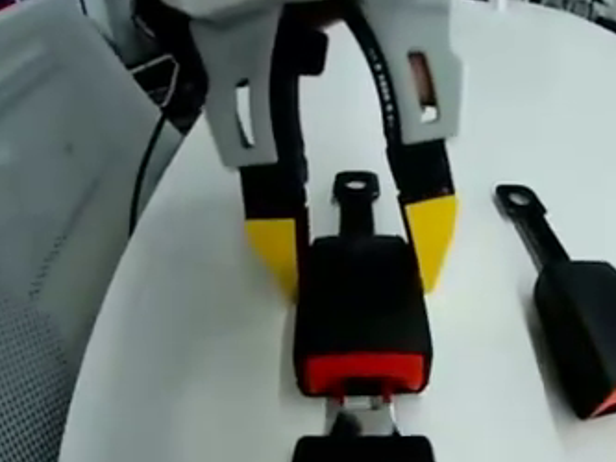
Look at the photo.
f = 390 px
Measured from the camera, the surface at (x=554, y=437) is 11.5 centimeters away.
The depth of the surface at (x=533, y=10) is 101.2 centimeters.
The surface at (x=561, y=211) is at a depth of 21.6 centimeters.
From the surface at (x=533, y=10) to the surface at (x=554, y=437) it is 139.8 centimeters.
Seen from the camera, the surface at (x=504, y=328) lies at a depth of 15.7 centimeters.
